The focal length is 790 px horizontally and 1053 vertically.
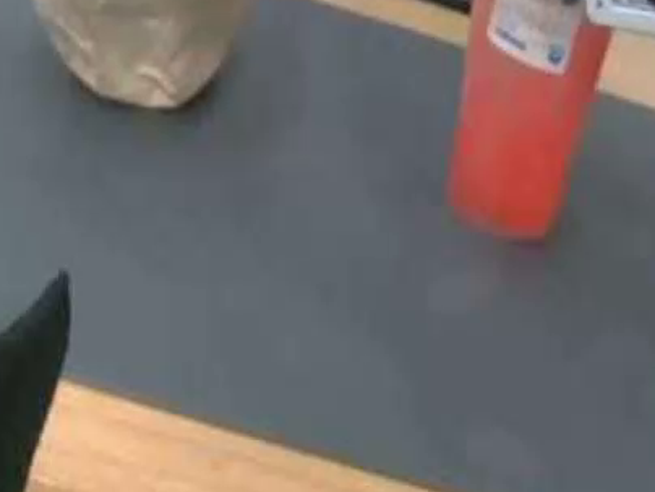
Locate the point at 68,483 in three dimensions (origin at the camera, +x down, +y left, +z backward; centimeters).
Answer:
(5.5, 7.9, -23.6)

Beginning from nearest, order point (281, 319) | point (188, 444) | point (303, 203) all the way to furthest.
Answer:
1. point (188, 444)
2. point (281, 319)
3. point (303, 203)

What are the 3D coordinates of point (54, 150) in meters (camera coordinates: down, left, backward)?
(-0.032, 0.123, -0.356)

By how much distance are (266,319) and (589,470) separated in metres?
0.13

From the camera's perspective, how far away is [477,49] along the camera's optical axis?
379 millimetres

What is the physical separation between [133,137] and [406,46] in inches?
9.69

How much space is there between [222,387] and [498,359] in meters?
0.12

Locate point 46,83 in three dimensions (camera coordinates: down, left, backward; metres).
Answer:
(-0.060, 0.142, -0.398)

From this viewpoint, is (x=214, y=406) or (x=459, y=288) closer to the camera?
(x=214, y=406)

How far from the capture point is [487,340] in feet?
1.08

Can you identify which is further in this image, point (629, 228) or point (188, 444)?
point (629, 228)

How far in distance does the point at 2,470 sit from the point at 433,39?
0.52m

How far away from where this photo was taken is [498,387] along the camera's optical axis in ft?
1.02

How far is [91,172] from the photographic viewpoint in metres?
0.35

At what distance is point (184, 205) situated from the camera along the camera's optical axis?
0.35 m

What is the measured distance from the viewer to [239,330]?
0.30 meters

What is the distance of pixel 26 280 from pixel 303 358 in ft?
0.34

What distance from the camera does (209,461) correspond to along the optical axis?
0.25 m

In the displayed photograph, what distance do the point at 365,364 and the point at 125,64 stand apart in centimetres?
16.3

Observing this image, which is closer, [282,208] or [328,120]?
[282,208]

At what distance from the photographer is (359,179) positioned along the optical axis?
1.334 feet

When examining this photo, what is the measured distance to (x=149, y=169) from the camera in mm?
365

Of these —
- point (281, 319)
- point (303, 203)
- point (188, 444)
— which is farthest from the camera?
point (303, 203)
